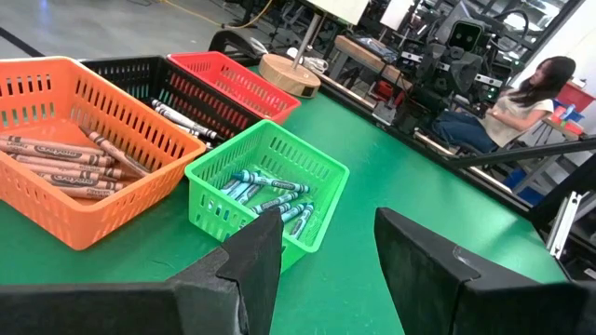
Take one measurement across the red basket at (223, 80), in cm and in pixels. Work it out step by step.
True span ~ 16.3 cm
Edge pixels: (190, 53), (288, 114)
Span in pixels = sqrt((288 - 190)**2 + (114 - 53)**2) = 115 px
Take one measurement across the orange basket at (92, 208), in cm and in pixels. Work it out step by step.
True span ~ 12.6 cm
Edge pixels: (30, 218), (115, 86)
Span in pixels = sqrt((115 - 30)**2 + (218 - 86)**2) = 157 px
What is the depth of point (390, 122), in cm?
73.6
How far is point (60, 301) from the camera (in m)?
0.036
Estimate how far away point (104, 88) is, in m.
0.266
